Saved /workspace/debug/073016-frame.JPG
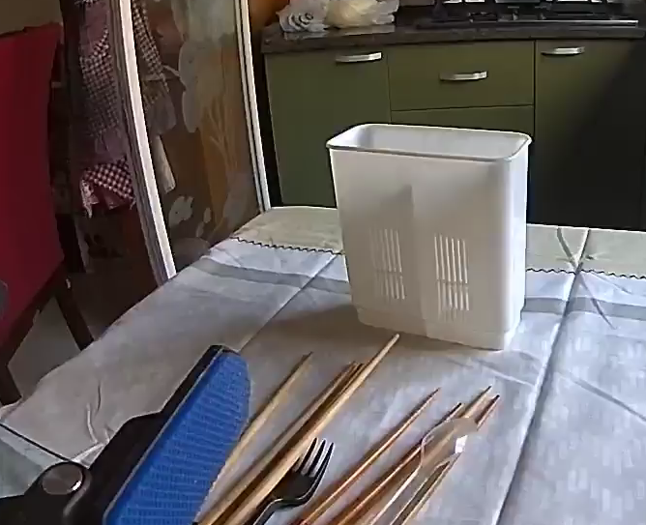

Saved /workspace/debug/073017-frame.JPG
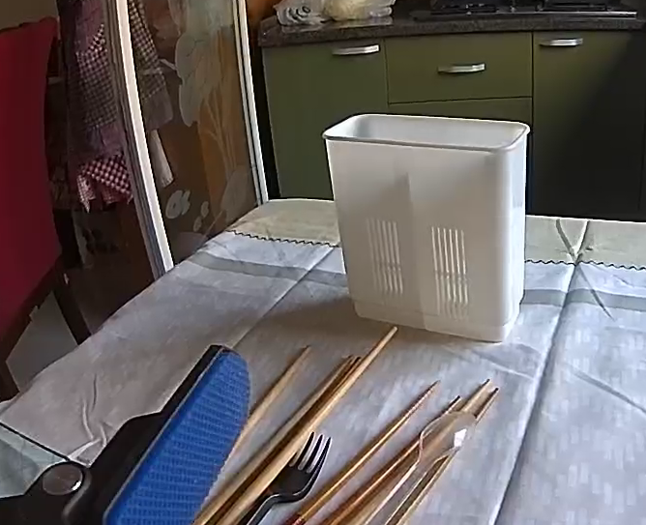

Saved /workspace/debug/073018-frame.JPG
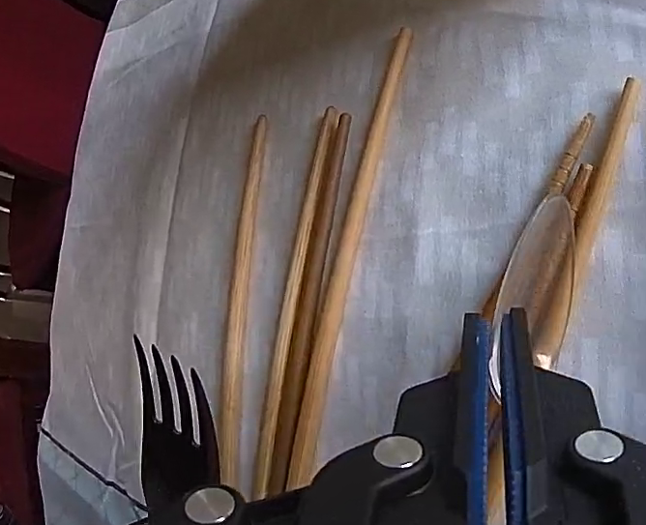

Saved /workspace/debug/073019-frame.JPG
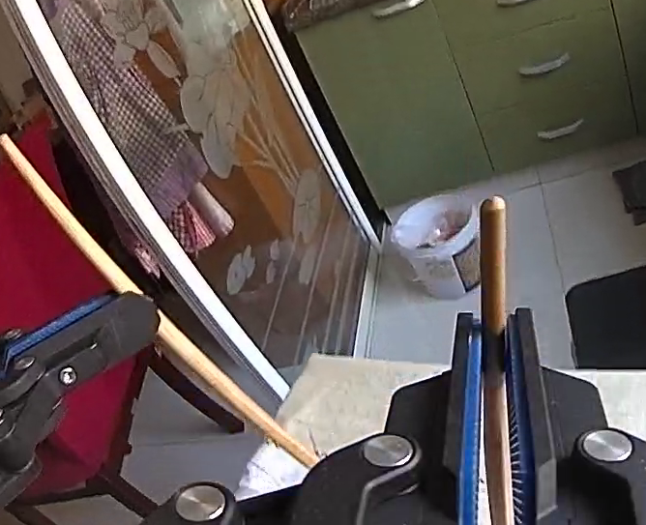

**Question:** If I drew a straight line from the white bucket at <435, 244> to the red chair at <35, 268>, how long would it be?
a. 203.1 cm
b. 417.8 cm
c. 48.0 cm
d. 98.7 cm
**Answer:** d

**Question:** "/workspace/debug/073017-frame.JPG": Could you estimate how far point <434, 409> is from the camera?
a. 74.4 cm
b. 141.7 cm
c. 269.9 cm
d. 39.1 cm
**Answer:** d

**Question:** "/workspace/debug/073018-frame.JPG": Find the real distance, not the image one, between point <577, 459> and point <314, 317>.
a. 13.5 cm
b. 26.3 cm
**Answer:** a

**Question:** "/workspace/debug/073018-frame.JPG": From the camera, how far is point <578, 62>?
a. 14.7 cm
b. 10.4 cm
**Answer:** a

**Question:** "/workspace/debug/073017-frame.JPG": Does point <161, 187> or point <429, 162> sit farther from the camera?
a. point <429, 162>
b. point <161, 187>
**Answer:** b

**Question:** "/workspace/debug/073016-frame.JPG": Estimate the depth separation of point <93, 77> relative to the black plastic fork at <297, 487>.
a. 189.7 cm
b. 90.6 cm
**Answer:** b

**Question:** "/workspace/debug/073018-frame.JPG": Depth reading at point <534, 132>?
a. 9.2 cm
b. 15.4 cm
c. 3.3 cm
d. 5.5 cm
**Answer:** b

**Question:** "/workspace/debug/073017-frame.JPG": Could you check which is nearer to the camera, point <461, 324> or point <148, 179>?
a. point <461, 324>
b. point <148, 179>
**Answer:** a

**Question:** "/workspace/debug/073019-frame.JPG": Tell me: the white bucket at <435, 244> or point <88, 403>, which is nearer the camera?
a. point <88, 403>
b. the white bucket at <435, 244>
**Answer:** a

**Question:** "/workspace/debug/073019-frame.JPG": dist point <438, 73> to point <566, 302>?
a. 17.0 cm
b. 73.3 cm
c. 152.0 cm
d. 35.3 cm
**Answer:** b

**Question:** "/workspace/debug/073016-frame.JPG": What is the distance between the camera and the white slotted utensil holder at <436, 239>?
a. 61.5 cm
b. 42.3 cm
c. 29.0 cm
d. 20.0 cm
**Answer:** b

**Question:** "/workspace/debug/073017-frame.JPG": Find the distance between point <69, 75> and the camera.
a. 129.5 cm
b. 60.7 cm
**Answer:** a

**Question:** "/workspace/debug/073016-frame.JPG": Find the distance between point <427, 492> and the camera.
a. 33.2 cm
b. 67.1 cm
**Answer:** a

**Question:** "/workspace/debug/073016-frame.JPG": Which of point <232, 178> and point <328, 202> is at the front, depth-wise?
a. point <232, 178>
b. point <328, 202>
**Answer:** a

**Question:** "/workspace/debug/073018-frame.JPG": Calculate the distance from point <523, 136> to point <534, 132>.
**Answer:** 0.4 cm

